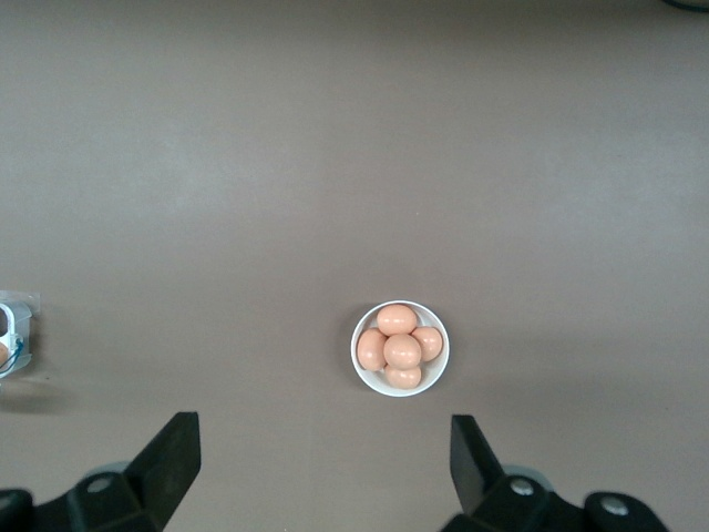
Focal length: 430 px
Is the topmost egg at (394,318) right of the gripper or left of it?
right
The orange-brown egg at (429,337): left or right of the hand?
right
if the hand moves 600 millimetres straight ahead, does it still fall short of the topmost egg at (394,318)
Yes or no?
no
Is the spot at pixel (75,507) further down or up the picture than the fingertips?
down
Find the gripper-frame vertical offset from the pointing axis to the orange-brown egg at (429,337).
down: 65 millimetres
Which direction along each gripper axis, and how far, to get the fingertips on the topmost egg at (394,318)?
right: 59 millimetres / down: 42 millimetres / forward: 347 millimetres
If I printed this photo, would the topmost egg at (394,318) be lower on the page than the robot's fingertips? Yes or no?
no
